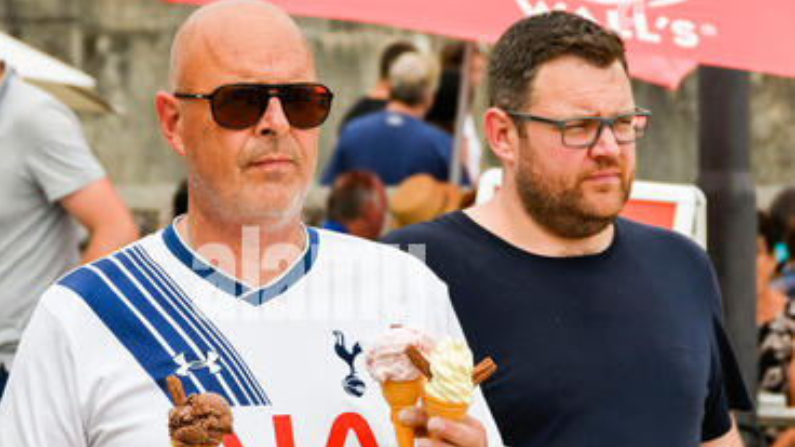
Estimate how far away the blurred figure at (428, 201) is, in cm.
663.3
